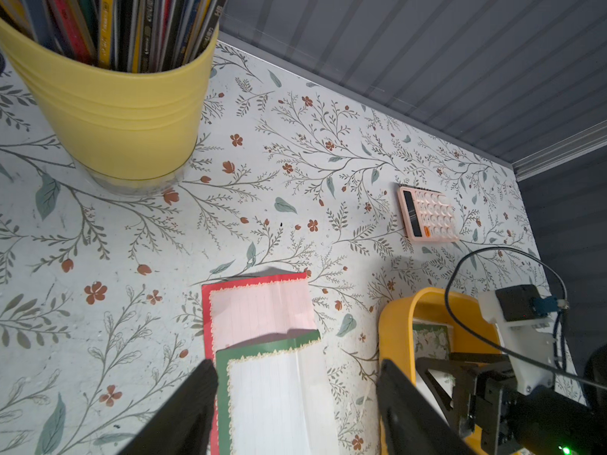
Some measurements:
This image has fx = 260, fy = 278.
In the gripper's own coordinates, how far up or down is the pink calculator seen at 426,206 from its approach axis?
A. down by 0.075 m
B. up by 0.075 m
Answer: A. down by 0.075 m
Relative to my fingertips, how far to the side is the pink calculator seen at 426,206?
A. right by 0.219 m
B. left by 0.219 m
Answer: A. right by 0.219 m
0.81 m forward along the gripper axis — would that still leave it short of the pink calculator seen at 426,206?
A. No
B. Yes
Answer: A. No
